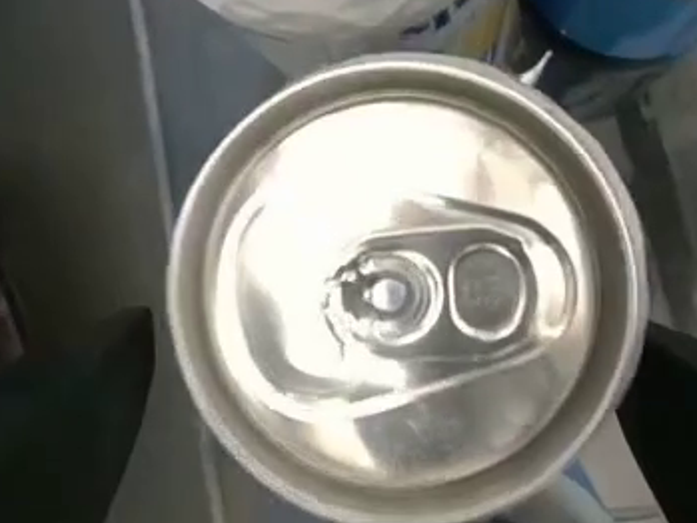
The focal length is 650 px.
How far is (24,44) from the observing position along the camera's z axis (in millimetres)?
219

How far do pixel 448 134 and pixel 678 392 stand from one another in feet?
0.153

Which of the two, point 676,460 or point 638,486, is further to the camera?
point 638,486

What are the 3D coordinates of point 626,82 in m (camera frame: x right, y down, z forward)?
(0.075, -0.049, 0.176)

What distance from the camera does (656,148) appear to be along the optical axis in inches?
7.45

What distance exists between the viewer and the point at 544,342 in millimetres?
89

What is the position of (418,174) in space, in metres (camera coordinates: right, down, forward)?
(0.010, -0.012, 0.091)

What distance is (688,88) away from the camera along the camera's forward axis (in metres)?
0.186

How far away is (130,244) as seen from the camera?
0.217 m

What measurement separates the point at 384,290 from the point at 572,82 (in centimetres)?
12.0

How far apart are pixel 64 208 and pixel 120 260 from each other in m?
0.028

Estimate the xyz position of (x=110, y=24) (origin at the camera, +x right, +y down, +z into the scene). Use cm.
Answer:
(-8.1, -8.1, 21.4)

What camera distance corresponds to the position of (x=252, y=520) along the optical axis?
8.46 inches

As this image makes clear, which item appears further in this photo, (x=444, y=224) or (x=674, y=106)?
(x=674, y=106)

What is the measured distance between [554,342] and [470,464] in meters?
0.020

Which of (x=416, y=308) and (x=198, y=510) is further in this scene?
(x=198, y=510)

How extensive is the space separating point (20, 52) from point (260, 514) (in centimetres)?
17.9

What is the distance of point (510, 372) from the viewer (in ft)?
0.293

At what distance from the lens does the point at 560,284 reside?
0.089 metres

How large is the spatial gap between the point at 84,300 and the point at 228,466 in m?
0.075

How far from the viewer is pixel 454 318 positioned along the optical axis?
0.294 ft
